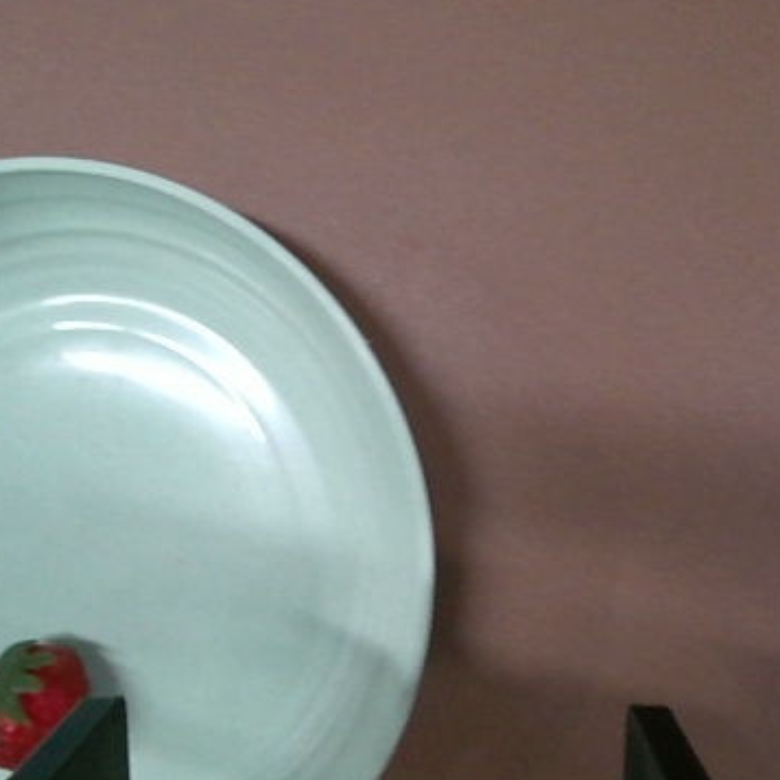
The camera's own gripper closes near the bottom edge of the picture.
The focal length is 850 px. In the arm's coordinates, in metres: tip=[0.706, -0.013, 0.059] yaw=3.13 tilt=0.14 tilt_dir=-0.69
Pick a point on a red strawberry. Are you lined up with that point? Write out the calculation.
Red strawberry: pixel (14, 704)
Where the gripper would land: (404, 693)
Gap right in the picture ~ -0.101 m
Gap up in the picture ~ -0.006 m
Picture right, in the arm's axes = (cos(yaw), sin(yaw)) = (cos(3.13), sin(3.13)) = (-1.000, 0.012)
Picture up, in the arm's axes = (-sin(yaw), cos(yaw)) = (-0.012, -1.000)
Move = gap right * picture right + gap up * picture up = -0.101 * (-1.000, 0.012) + (-0.006) * (-0.012, -1.000) = (0.101, 0.005) m
Target = tip + move = (0.706, -0.013) + (0.101, 0.005) = (0.807, -0.008) m
Length of the move = sqrt(0.101**2 + 0.005**2) = 0.101 m
Lined up (within 0.02 m)? 0.101 >= 0.02, so no
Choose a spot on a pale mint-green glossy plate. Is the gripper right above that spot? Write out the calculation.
Pale mint-green glossy plate: pixel (42, 400)
Where the gripper would land: (404, 693)
Gap right in the picture ~ -0.101 m
Gap up in the picture ~ 0.072 m
Picture right, in the arm's axes = (cos(yaw), sin(yaw)) = (cos(3.13), sin(3.13)) = (-1.000, 0.012)
Picture up, in the arm's axes = (-sin(yaw), cos(yaw)) = (-0.012, -1.000)
Move = gap right * picture right + gap up * picture up = -0.101 * (-1.000, 0.012) + 0.072 * (-0.012, -1.000) = (0.100, -0.073) m
Target = tip + move = (0.706, -0.013) + (0.100, -0.073) = (0.806, -0.086) m
Length of the move = sqrt(0.100**2 + (-0.073)**2) = 0.124 m
Lined up (within 0.02 m)? 0.124 >= 0.02, so no
